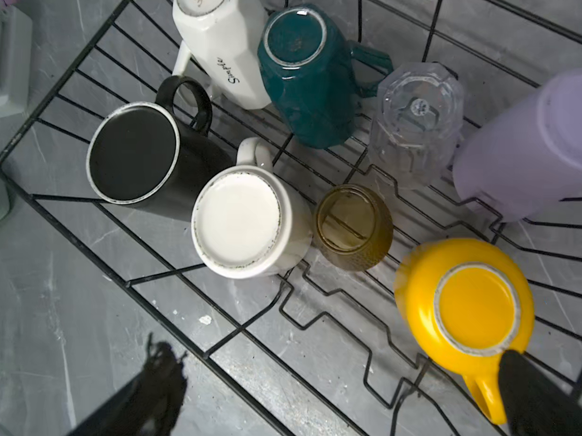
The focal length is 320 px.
In this picture, the lilac tumbler at (573,133) is left of the gripper or right?
=> right
In this picture, the dish rack at (431,215) is left of the gripper or right?
=> right
In this picture, the green mug at (306,55) is left of the gripper or right?
=> left
In this picture, the plain white mug at (249,215) is left of the gripper or right?
=> left
In this picture, the black mug at (152,163) is left of the gripper or right?
=> left
